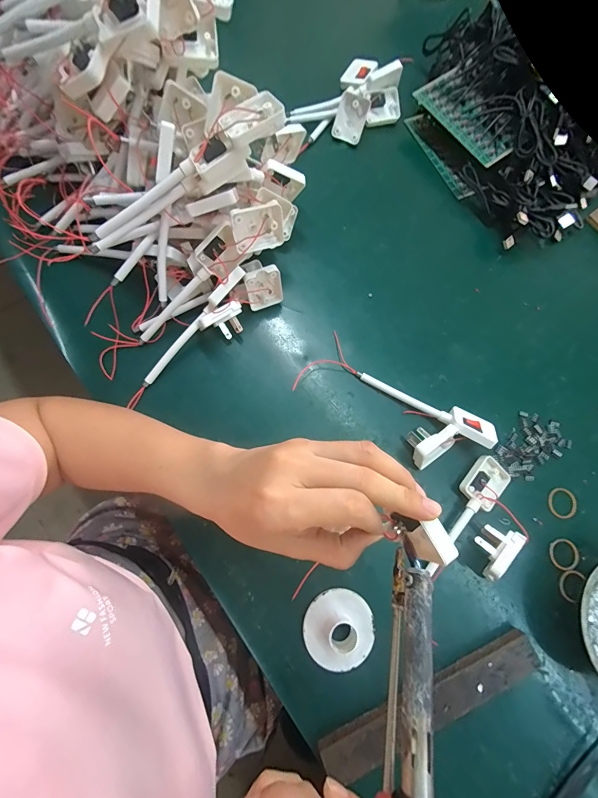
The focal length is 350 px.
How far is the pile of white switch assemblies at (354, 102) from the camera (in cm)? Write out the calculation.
Edge pixels: (307, 144), (403, 66)
Real span ≈ 16.5 cm
Span in pixels = √((403 - 307)² + (144 - 66)²) = 124 px
Distance = focal length × real span / span in pixels = 350 × 16.5 / 124 = 46.6 cm
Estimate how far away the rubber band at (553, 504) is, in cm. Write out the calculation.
Edge pixels: (562, 487), (562, 520)
Real span ≈ 3.5 cm
Span in pixels = 520 - 487 = 33 px
Distance = focal length × real span / span in pixels = 350 × 3.5 / 33 = 37.1 cm
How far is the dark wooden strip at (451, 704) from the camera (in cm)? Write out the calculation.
Edge pixels: (325, 767), (533, 647)
Real span ≈ 21.5 cm
Span in pixels = √((533 - 325)² + (767 - 647)²) = 240 px
Distance = focal length × real span / span in pixels = 350 × 21.5 / 240 = 31.4 cm
